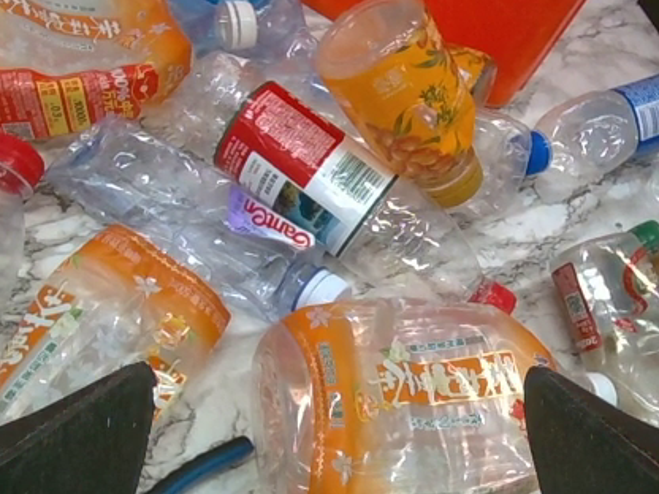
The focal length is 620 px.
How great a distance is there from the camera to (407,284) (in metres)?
0.40

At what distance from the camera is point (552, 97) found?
1.726 ft

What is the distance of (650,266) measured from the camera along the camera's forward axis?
373 millimetres

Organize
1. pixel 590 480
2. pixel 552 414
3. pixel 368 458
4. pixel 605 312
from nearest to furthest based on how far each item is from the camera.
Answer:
1. pixel 590 480
2. pixel 552 414
3. pixel 368 458
4. pixel 605 312

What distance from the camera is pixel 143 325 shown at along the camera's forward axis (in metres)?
0.31

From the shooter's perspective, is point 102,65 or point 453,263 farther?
point 453,263

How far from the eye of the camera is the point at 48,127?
36.5 cm

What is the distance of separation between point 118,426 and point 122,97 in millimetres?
282

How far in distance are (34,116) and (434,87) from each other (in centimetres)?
21.9

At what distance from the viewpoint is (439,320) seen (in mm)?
313

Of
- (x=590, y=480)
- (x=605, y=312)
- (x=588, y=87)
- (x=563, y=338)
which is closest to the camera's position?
(x=590, y=480)

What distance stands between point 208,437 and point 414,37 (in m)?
0.23

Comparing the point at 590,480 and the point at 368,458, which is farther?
the point at 368,458

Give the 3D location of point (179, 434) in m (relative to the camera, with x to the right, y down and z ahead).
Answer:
(-0.077, 0.097, 0.317)

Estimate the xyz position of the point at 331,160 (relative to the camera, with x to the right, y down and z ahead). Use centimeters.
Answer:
(0.2, -4.7, 34.7)

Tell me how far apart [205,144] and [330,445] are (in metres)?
0.19

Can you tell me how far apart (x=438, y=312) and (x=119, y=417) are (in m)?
0.21

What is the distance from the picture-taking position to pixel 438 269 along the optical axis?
0.41m

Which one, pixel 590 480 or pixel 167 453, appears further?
pixel 167 453

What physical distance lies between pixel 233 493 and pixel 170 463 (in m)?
0.04

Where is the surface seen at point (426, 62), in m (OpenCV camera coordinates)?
(0.048, -0.090, 0.309)

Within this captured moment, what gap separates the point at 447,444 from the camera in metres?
0.28

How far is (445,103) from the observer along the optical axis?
0.33 metres
